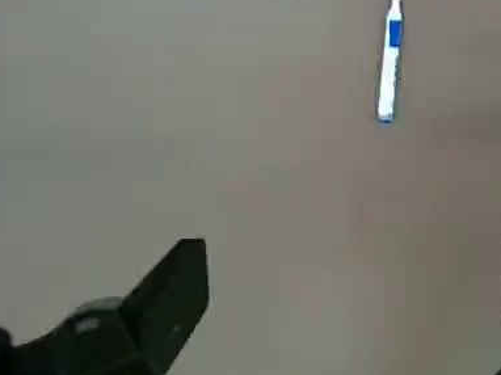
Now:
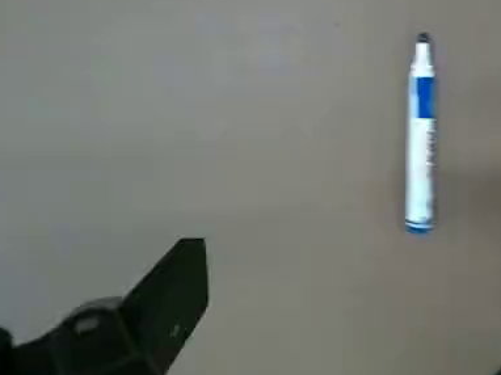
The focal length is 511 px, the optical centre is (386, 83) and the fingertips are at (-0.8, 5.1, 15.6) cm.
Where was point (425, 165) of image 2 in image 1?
[391, 78]
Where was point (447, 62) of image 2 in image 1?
[412, 11]
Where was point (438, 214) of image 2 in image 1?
[398, 112]
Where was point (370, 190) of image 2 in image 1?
[353, 95]
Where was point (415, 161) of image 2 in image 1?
[384, 76]
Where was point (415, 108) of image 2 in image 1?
[387, 40]
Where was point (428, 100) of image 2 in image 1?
[397, 36]
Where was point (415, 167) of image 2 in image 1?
[384, 80]
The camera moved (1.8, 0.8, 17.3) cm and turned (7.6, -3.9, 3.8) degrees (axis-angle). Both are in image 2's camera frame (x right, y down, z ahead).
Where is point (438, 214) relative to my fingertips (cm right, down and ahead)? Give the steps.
Same point in image 1: (398, 112)
Lens distortion: small
Corrected for the turn = (398, 112) rotated by (-7.6, 3.9, -3.8) degrees = (438, 179)
Disparity in y = 179 - 214 = -35 px
Pixels from centre = 179 - 83 = 96 px
Depth = (focal length * move down - pixels from centre * move ahead) / disparity = (511 * 0.8 - 96 * 17.3) / (-35) = (408.8 - 1660.8) / (-35) = -1252 / (-35) = 35.8 cm
Right of the camera = (x - centre x) * depth / focal length = (438 - 386) * 35.8 / 511 = 3.6 cm
Down from the camera = (y - centre y) * depth / focal length = (214 - 83) * 35.8 / 511 = 9.2 cm
Offset = (right, down, depth) - fingertips = (3.6, 9.2, 35.8) - (-0.8, 5.1, 15.6) = (4.4, 4.1, 20.2) cm
Between the fingers? no
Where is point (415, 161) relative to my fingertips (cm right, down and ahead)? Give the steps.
Same point in image 1: (384, 76)
Lens distortion: small, but the parallax is too slight for a reliable depth
Estimated depth ≈ 35.0 cm
Right of the camera = (x - centre x) * depth / focal length = (415 - 386) * 35.0 / 511 = 2.0 cm
Down from the camera = (y - centre y) * depth / focal length = (161 - 83) * 35.0 / 511 = 5.3 cm
Offset = (right, down, depth) - fingertips = (2.0, 5.3, 35.0) - (-0.8, 5.1, 15.6) = (2.8, 0.2, 19.4) cm
Between the fingers? no
